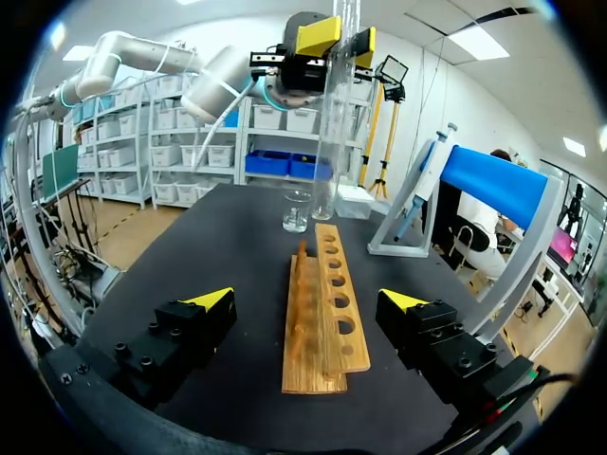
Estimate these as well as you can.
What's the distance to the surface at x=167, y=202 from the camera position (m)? Estimated at 1.934 meters.
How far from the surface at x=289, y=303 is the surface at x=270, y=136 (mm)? Estimated: 2272 millimeters.
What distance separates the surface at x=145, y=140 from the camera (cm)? Close to 181.3 centimeters.
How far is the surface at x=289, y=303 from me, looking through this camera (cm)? Roughly 25.9 centimeters from the viewpoint.
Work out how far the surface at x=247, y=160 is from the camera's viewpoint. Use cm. It's about 176.7 centimeters away.
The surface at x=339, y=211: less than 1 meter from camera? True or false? True
